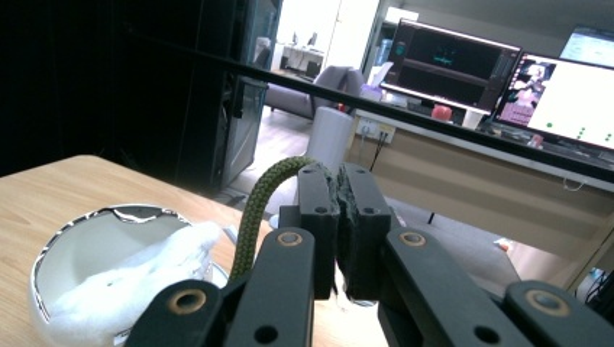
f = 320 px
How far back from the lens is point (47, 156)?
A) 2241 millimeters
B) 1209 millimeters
B
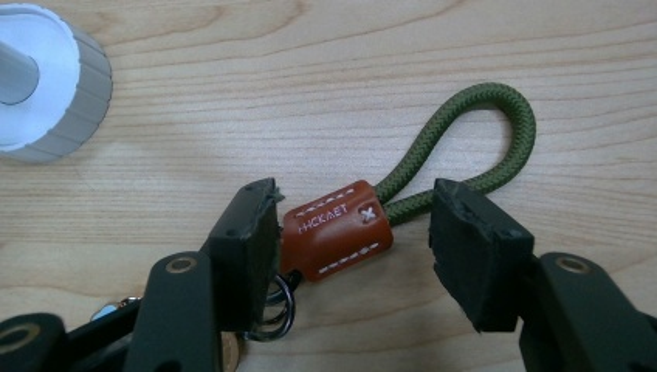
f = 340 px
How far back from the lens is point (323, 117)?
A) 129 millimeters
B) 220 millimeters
A
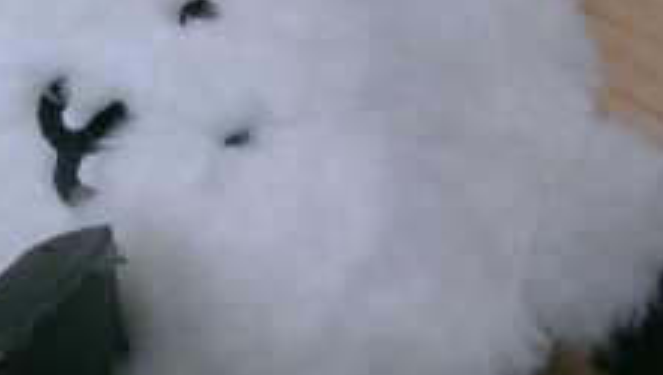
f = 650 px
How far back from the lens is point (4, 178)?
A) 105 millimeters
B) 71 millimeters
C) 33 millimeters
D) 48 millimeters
A
